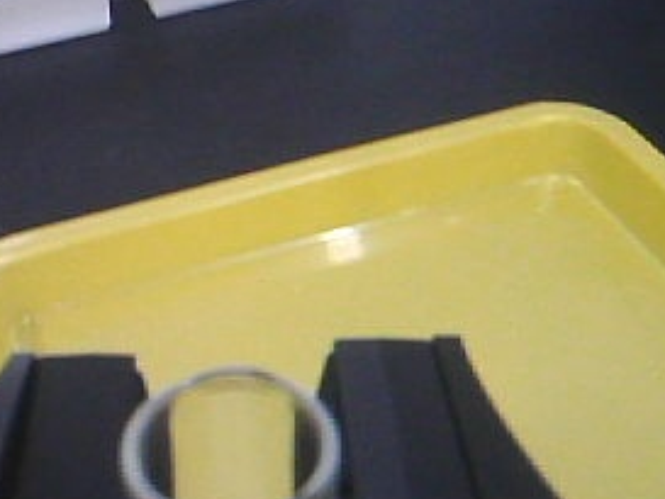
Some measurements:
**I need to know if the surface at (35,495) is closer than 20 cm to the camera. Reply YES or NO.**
YES.

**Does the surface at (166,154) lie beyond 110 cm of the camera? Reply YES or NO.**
NO.

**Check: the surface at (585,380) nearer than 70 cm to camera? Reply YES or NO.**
YES.

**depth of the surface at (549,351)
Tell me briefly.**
I'd say 51.9 cm.

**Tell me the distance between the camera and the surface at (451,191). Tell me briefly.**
It's roughly 59.5 cm from the lens.

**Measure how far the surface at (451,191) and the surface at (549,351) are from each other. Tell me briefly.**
~10.9 cm

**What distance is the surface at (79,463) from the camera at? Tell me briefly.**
9.7 cm or so.

